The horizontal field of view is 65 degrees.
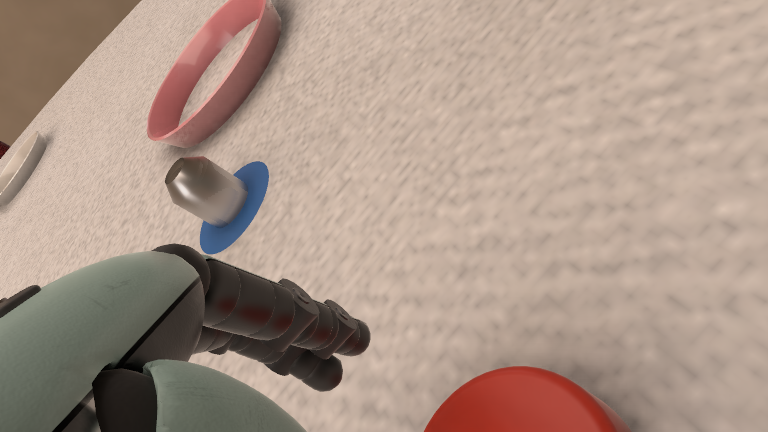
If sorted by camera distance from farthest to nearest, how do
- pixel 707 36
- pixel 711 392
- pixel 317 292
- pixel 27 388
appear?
pixel 317 292 > pixel 707 36 > pixel 711 392 > pixel 27 388

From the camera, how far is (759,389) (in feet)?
0.50

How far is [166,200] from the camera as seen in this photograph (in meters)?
0.51

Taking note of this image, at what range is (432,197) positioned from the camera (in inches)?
10.80

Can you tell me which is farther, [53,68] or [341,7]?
[53,68]

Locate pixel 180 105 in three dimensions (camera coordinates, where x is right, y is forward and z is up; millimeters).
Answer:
(-204, 604, 111)

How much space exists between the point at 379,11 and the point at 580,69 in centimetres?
19.6

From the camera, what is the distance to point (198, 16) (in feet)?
2.48

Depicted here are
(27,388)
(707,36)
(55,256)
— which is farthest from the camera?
(55,256)

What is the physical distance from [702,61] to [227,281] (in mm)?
182

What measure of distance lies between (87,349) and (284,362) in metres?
0.11

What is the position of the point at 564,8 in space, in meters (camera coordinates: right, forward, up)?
(0.083, 0.277, 0.096)

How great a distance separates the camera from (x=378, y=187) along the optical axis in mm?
307

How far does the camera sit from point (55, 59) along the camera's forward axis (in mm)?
3875

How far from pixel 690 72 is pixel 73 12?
4.32m

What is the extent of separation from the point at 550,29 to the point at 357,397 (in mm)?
185

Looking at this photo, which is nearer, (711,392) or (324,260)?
(711,392)

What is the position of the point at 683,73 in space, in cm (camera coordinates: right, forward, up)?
(10.7, 21.4, 5.1)

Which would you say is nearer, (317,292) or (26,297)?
(26,297)

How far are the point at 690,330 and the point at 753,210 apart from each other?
0.04m

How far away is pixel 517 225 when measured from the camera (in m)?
0.23

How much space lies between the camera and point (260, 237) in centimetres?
36.5

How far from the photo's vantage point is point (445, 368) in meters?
0.22
